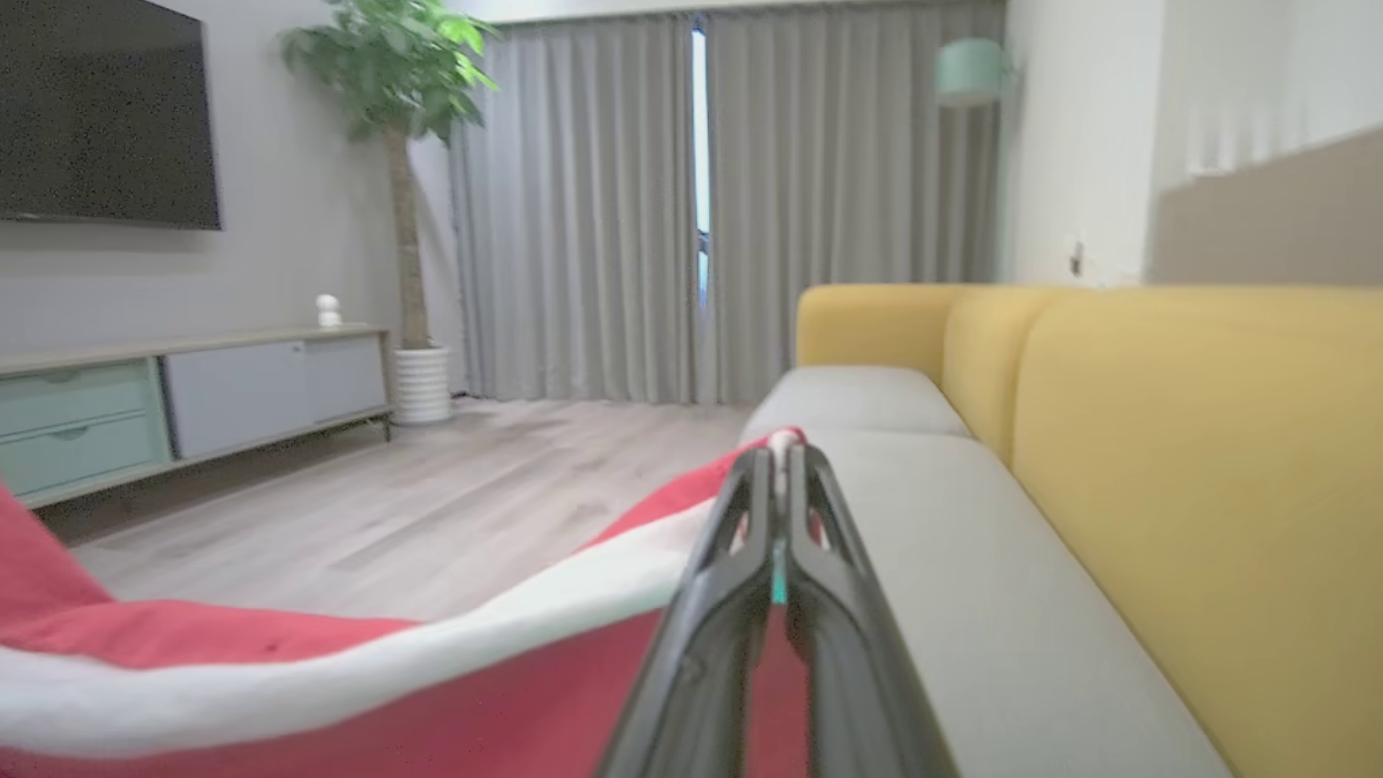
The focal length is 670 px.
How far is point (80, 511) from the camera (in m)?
1.934
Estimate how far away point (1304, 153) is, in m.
0.972
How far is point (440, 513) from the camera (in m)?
1.965
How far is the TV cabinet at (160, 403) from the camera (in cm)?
192.2
